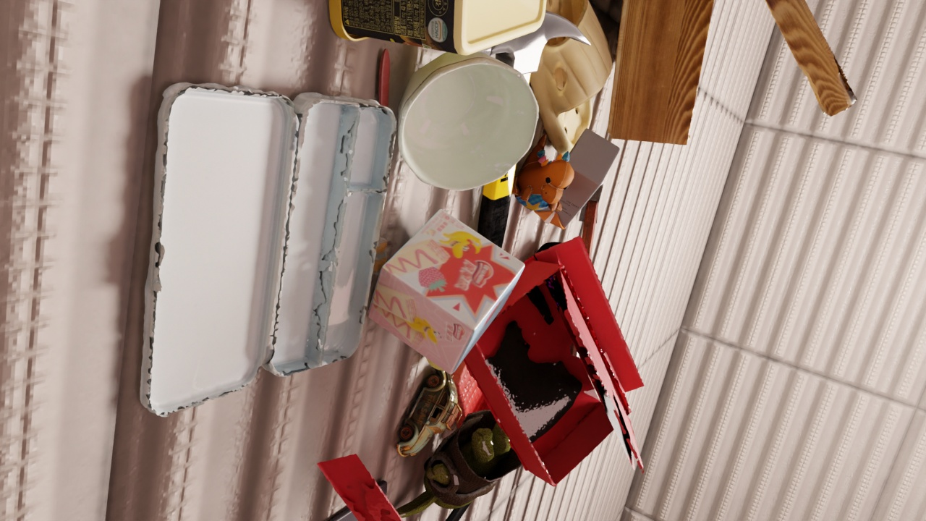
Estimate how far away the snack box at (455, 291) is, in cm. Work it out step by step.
Opposite edges: (481, 235), (401, 341)
Physical span: about 11.7 cm
Span in pixels = sqrt((481 - 401)^2 + (341 - 235)^2) = 133 px
Focal length: about 660 px
Depth = focal length * physical span / span in pixels = 660 * 11.7 / 133 = 58.1 cm
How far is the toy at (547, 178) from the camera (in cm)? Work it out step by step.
Opposite edges: (566, 152), (533, 211)
Physical span: about 7.8 cm
Span in pixels = sqrt((566 - 533)^2 + (211 - 152)^2) = 68 px
Depth = focal length * physical span / span in pixels = 660 * 7.8 / 68 = 75.7 cm
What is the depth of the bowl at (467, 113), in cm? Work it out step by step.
Opposite edges: (398, 119), (538, 119)
Physical span: about 11.6 cm
Span in pixels = 538 - 398 = 140 px
Depth = focal length * physical span / span in pixels = 660 * 11.6 / 140 = 54.7 cm
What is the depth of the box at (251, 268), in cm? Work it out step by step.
Opposite edges: (186, 81), (186, 407)
Physical span: about 22.0 cm
Span in pixels = 407 - 81 = 326 px
Depth = focal length * physical span / span in pixels = 660 * 22.0 / 326 = 44.5 cm
